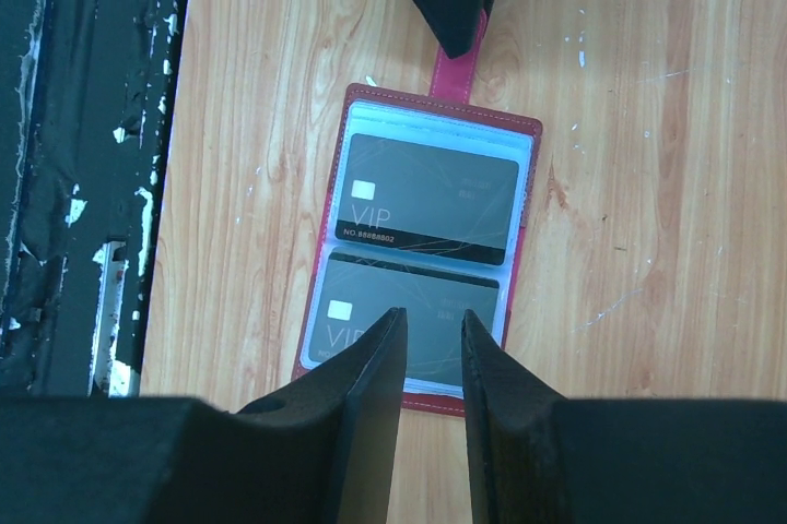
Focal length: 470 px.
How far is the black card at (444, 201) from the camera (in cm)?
23.4
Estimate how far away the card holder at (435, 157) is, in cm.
23.6
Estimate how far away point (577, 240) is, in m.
0.250
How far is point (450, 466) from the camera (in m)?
0.242
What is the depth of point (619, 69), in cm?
25.5
